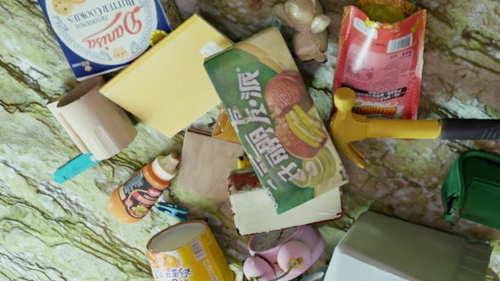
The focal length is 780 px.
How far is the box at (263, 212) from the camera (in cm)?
116.5
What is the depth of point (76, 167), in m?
1.284
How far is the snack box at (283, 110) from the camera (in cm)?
107.3
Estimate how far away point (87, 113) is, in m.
1.164
